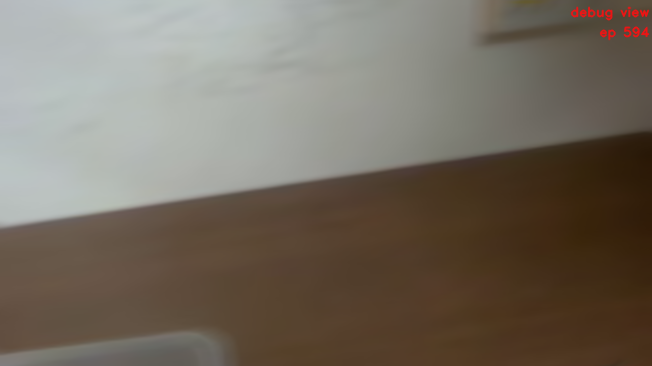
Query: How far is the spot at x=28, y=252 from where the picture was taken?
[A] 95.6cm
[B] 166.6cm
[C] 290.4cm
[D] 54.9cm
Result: [D] 54.9cm
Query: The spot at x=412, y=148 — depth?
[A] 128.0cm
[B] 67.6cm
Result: [B] 67.6cm
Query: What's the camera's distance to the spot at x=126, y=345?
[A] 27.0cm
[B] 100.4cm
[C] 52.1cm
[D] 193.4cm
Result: [A] 27.0cm
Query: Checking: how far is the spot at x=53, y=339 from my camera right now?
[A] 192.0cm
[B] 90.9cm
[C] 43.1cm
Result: [C] 43.1cm
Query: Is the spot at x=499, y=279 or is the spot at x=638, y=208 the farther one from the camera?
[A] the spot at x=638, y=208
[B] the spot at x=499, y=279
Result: [A] the spot at x=638, y=208
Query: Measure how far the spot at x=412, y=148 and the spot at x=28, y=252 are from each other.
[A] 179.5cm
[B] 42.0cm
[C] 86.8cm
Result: [B] 42.0cm
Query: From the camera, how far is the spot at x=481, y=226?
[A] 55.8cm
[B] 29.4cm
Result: [A] 55.8cm
